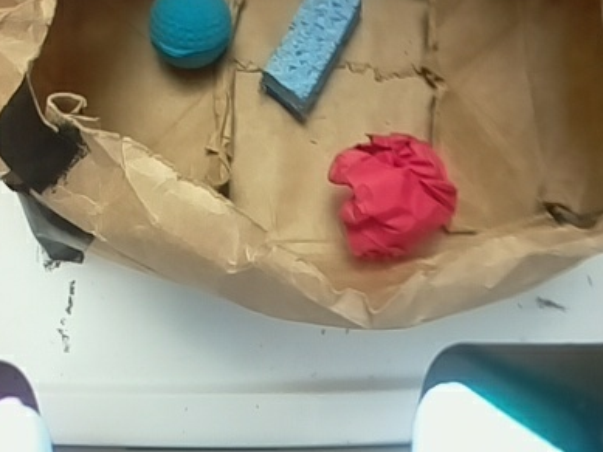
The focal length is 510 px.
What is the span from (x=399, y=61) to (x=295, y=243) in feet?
0.363

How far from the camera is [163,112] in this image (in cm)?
26.0

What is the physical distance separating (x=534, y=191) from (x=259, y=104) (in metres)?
0.144

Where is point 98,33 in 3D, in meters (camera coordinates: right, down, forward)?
(-0.109, -0.106, 0.262)

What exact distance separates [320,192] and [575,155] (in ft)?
0.400

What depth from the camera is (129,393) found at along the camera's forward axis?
0.247m

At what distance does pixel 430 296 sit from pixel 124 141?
0.299ft

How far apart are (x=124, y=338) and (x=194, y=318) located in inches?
1.47

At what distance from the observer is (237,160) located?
0.263 m

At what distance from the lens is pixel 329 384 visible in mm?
254

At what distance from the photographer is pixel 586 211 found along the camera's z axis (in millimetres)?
244

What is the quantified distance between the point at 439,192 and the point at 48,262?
0.634 ft

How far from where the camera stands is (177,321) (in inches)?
9.94

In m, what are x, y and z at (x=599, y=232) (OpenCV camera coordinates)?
(0.080, 0.002, 0.147)

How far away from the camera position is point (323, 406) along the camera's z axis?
253 mm

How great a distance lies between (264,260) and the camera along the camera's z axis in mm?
131

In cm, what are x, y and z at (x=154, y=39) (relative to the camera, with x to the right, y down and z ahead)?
(-7.0, -9.1, 23.7)

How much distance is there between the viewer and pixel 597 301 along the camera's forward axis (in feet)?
0.875
